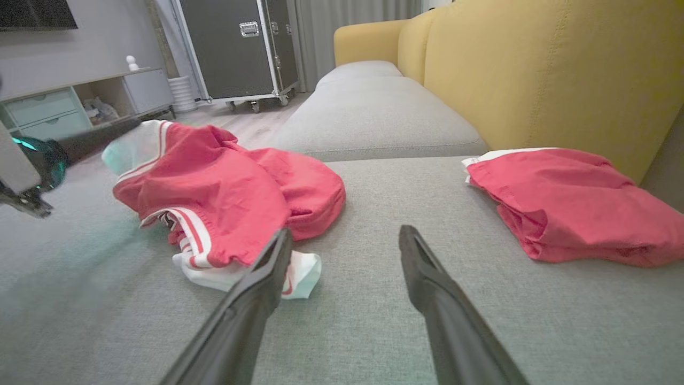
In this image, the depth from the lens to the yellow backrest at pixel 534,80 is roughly 483 mm.
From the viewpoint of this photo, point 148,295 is 212 mm away.
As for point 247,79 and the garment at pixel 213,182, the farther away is point 247,79.
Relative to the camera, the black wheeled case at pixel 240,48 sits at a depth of 2242 mm.
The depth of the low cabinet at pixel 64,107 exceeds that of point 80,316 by 1445 mm.
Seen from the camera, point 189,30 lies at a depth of 2178 mm.
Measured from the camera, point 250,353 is 66 mm away.
